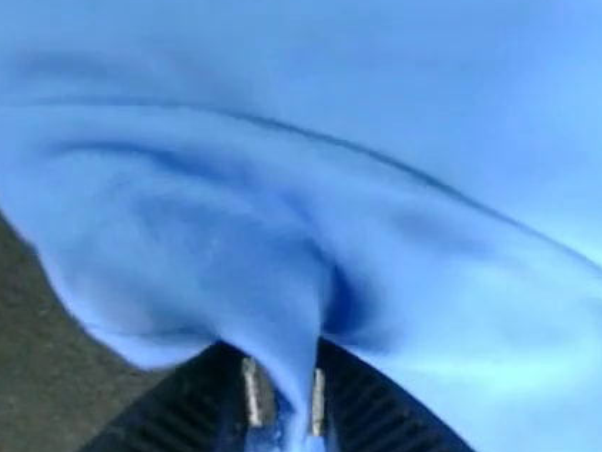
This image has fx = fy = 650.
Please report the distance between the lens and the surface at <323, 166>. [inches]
5 inches

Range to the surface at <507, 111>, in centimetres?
11 centimetres

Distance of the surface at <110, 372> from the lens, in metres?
0.16 metres

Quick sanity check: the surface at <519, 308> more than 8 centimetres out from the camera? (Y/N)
Y

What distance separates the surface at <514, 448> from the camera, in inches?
6 inches

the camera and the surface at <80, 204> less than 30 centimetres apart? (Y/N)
Y

